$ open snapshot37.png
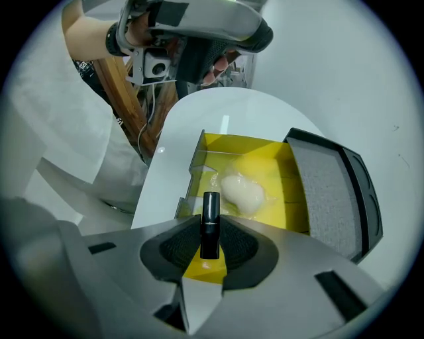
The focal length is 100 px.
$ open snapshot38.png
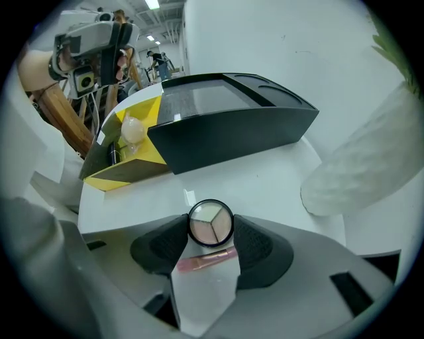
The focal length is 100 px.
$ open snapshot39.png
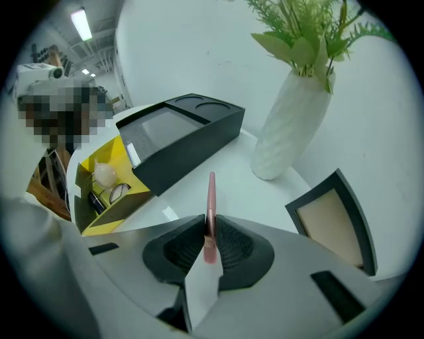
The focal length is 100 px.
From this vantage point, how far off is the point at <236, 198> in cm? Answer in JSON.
{"answer_cm": 16.8}
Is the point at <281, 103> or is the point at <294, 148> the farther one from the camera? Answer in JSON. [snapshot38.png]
{"answer": "point at <294, 148>"}
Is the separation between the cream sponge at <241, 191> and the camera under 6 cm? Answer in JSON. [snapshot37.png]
{"answer": false}
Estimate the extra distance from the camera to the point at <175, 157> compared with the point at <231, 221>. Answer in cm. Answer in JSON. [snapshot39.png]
{"answer_cm": 5.3}
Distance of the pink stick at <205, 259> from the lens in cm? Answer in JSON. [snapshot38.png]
{"answer_cm": 8.3}
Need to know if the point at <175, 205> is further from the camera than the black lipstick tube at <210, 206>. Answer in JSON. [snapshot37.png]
{"answer": true}
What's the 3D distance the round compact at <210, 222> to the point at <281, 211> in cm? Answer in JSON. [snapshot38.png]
{"answer_cm": 9.4}
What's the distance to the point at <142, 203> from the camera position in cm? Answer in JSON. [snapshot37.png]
{"answer_cm": 14.9}
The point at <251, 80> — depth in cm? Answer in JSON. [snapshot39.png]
{"answer_cm": 20.1}
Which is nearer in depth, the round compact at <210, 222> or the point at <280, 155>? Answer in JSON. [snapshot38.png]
{"answer": "round compact at <210, 222>"}
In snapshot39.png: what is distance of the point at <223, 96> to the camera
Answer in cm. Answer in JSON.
{"answer_cm": 29.0}
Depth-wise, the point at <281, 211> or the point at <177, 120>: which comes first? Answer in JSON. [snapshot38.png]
{"answer": "point at <177, 120>"}
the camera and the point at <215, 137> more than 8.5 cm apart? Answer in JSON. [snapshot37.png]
{"answer": true}
